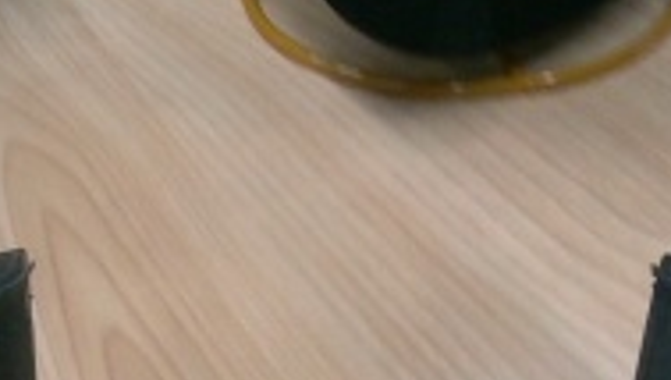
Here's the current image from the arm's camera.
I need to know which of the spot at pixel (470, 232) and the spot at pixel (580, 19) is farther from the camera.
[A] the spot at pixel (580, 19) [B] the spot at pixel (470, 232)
[A]
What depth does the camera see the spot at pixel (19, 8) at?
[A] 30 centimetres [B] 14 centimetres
[A]
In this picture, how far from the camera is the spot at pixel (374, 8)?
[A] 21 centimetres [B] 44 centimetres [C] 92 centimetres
[A]
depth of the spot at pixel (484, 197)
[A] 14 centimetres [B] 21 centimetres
[B]
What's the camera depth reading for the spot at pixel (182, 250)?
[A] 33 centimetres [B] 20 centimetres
[B]
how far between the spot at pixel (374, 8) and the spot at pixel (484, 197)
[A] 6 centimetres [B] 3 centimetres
[A]
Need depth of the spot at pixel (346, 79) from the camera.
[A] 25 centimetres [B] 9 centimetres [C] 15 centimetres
[A]
